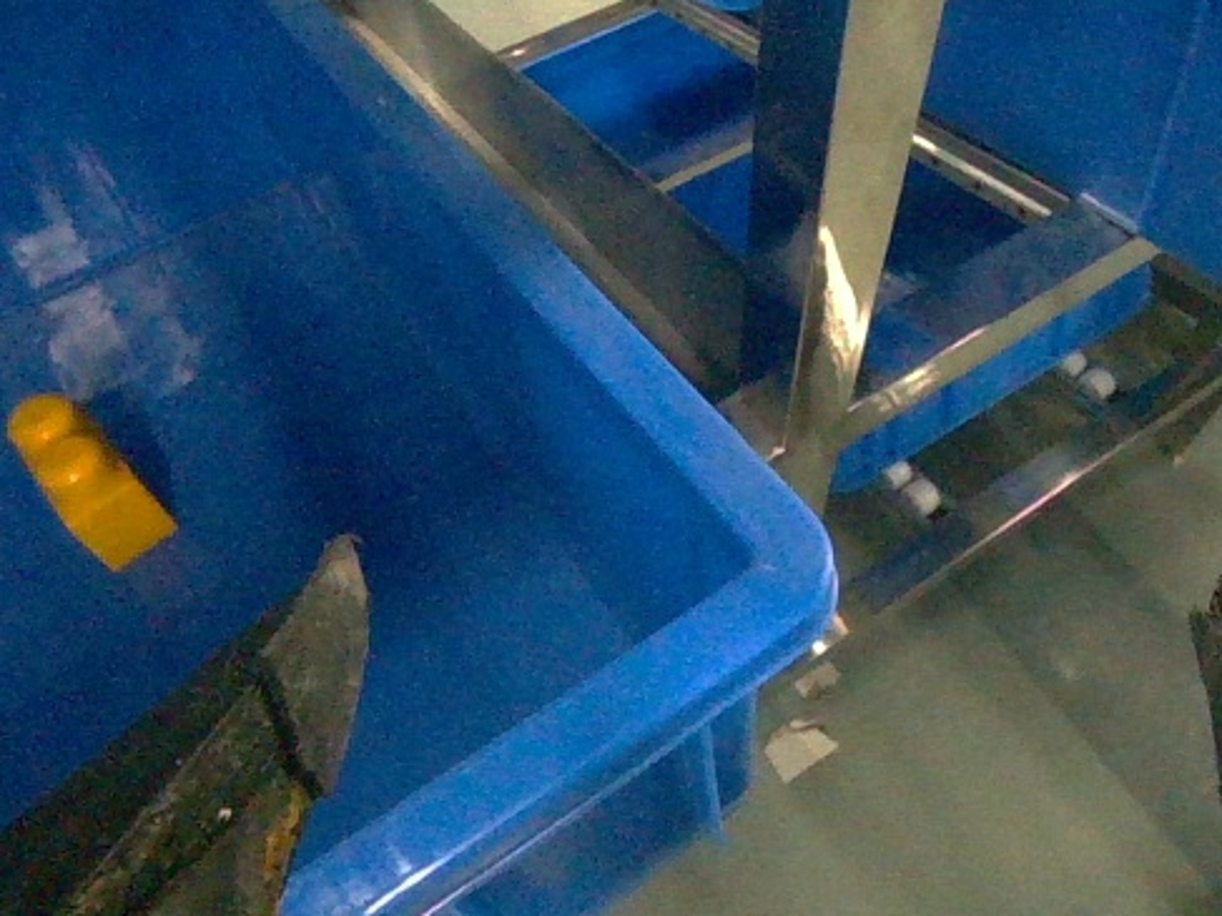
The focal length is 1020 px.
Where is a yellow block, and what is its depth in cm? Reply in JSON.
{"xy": [106, 508], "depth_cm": 41.3}
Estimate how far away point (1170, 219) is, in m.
0.487
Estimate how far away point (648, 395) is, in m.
0.255
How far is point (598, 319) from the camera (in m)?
0.277
